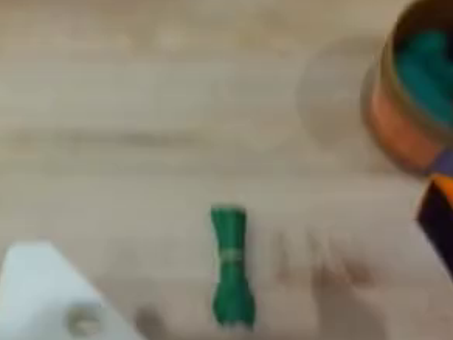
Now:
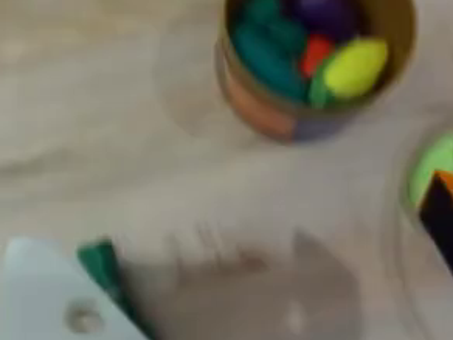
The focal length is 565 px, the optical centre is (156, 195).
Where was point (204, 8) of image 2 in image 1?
[359, 44]
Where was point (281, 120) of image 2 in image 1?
[427, 145]
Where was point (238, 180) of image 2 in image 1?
[361, 206]
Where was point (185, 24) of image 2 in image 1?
[338, 52]
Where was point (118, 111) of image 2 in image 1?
[256, 115]
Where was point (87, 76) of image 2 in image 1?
[233, 79]
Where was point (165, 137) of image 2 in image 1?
[296, 149]
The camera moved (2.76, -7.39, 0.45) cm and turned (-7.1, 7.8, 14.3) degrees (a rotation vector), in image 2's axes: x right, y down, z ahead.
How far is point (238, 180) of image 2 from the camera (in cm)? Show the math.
Same point in image 1: (361, 206)
Lens distortion: small
Without the rotation = (361, 206) rotated by (7.1, -7.8, -14.3) degrees = (268, 97)
Parallax in y = 97 - 180 = -83 px
Pixels from centre = 97 - 195 = -98 px
Depth = (focal length * move down - pixels from centre * move ahead) / parallax = (565 * (-7.39) - (-98) * 0.45) / (-83) = (-4175.35 - (-44.1)) / (-83) = -4131.25 / (-83) = 49.8 cm
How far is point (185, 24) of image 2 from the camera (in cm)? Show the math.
Same point in image 1: (338, 52)
Lens distortion: small
Without the rotation = (338, 52) rotated by (7.1, -7.8, -14.3) degrees = (213, -51)
Parallax in y = -51 - 24 = -75 px
Pixels from centre = -51 - 195 = -246 px
Depth = (focal length * move down - pixels from centre * move ahead) / parallax = (565 * (-7.39) - (-246) * 0.45) / (-75) = (-4175.35 - (-110.7)) / (-75) = -4064.65 / (-75) = 54.2 cm
